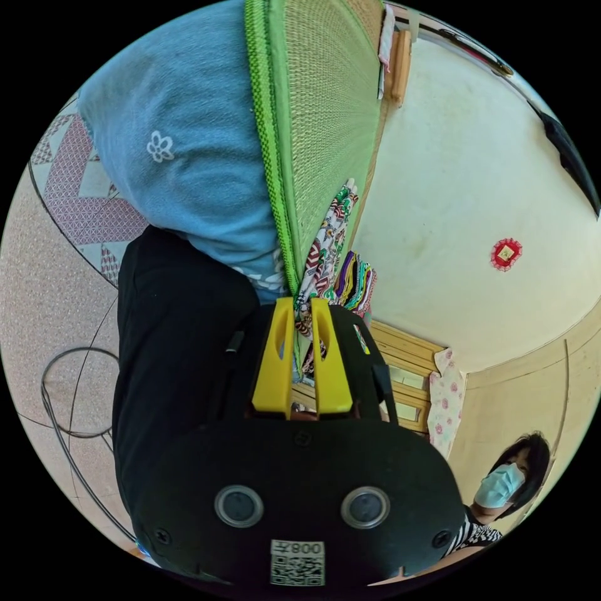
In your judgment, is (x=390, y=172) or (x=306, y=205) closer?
(x=306, y=205)

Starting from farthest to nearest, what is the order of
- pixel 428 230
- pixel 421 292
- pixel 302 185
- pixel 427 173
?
pixel 421 292
pixel 428 230
pixel 427 173
pixel 302 185

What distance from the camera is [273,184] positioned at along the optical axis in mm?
115

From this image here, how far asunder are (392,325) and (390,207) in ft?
5.130

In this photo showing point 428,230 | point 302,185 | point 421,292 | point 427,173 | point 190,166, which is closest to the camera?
point 190,166

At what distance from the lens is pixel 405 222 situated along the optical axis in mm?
1099

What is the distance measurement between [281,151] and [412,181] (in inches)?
49.18

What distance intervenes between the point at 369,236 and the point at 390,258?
10.99 inches

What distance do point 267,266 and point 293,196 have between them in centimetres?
8.6

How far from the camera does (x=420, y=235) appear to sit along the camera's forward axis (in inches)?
43.98

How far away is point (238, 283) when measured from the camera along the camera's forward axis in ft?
0.706

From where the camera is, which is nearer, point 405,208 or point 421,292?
point 405,208

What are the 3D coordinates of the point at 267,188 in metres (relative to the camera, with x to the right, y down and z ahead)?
(-0.028, -0.090, 0.118)

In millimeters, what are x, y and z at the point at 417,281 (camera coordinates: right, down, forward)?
(1084, -224, 1462)

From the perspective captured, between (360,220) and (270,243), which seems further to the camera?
(360,220)

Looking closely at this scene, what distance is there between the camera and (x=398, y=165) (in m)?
0.806

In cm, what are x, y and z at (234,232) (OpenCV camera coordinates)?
(-6.4, -6.8, 15.2)

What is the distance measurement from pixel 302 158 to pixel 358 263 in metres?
1.272

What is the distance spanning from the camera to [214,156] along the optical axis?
9.2 cm

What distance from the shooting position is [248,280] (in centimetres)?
23.3

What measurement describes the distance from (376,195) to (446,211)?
51.8 cm

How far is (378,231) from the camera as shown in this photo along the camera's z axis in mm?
1276

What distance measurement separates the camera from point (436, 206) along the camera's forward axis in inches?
34.91
